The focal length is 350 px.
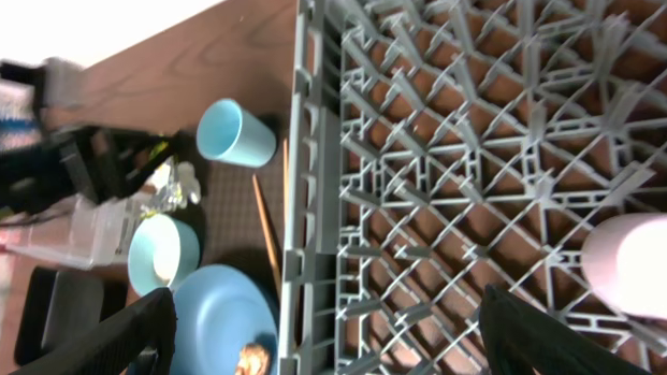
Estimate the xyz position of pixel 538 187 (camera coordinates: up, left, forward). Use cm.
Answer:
(0.0, -17.6, 29.9)

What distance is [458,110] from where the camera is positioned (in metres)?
0.359

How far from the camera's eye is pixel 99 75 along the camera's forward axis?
2.627 ft

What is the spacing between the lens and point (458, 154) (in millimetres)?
354

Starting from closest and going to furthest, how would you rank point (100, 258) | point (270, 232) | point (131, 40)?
point (270, 232) → point (100, 258) → point (131, 40)

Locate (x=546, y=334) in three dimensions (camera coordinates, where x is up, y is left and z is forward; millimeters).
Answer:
(-29, -43, 69)

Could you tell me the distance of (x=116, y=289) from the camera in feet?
1.949

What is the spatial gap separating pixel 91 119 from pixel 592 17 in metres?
0.905

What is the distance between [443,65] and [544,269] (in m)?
0.230

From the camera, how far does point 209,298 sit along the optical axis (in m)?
0.467

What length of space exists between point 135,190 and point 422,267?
0.292 metres

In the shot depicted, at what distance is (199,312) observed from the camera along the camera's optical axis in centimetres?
46.9

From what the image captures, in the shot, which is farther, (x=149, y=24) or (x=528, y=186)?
(x=149, y=24)

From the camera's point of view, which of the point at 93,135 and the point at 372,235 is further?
the point at 372,235

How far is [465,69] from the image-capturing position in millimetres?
297

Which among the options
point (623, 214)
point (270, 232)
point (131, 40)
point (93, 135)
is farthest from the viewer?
point (131, 40)

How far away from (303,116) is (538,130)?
0.715ft

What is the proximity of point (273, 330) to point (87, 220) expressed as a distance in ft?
1.678

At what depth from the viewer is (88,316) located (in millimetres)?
622

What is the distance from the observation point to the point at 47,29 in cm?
70.8

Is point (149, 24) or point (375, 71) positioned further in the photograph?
point (149, 24)

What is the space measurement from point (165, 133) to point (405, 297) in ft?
1.657

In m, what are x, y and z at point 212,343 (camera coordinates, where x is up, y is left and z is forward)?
(-0.210, 0.163, 0.465)
